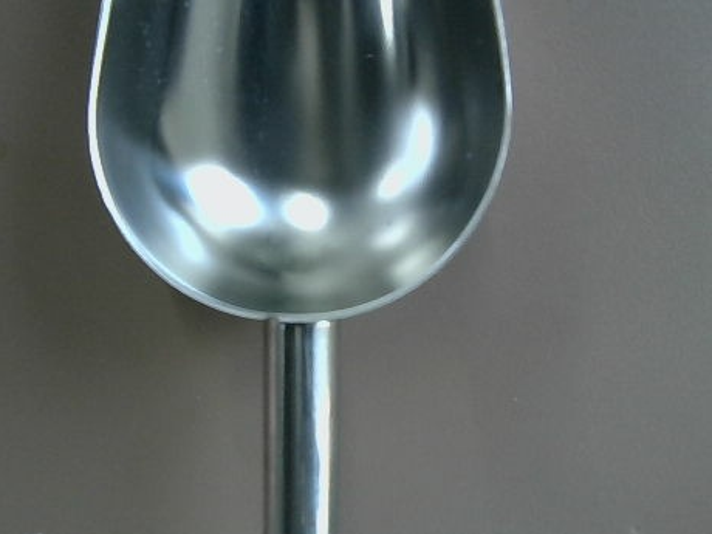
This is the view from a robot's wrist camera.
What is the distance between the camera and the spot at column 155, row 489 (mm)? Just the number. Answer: 232
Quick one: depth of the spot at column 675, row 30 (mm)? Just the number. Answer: 193
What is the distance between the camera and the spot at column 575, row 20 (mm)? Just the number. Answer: 194
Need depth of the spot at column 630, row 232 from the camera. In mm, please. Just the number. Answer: 205
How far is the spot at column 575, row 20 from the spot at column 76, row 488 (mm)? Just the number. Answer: 209
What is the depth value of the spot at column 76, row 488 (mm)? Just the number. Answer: 233
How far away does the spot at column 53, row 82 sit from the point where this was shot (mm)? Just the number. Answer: 207
